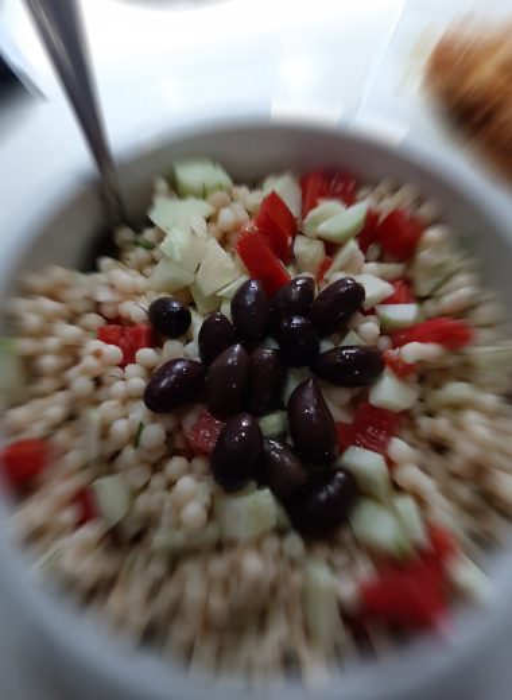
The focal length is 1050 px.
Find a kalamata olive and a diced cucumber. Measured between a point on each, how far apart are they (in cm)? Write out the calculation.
Kalamata olive: at (311, 424), depth ≈ 26.7 cm
Diced cucumber: at (321, 602), depth ≈ 25.1 cm
Gap across the image ≈ 4.2 cm
Depth gap = 26.7 - 25.1 = 1.6 cm
Straight-line distance = √(gap across the image² + depth gap²) = √(4.2² + 1.6²) = 4.5 cm
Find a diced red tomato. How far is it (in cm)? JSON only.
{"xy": [437, 333], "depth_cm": 29.2}
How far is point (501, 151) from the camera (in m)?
0.362
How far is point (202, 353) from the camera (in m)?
0.284
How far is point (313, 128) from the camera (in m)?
0.319
